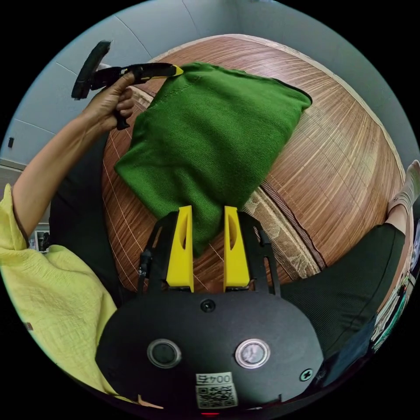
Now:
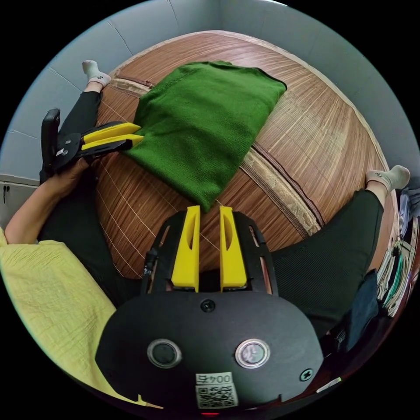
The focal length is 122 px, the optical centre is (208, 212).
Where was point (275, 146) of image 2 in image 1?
[288, 184]
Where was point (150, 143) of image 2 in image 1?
[148, 174]
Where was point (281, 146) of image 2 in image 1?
[295, 185]
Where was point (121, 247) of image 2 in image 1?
[123, 263]
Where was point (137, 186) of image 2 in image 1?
[137, 214]
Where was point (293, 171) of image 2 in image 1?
[305, 217]
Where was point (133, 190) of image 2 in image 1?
[134, 217]
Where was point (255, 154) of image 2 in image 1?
[261, 194]
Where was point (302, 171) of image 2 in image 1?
[316, 217]
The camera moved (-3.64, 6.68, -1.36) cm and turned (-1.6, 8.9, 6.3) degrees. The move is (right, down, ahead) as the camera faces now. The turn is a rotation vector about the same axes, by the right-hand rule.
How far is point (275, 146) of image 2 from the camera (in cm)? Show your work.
Match in image 1: (288, 184)
Lens distortion: too large to triangulate
Estimated depth ≈ 19.6 cm
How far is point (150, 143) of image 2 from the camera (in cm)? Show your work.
Match in image 1: (148, 174)
Lens distortion: too large to triangulate
Estimated depth ≈ 18.6 cm
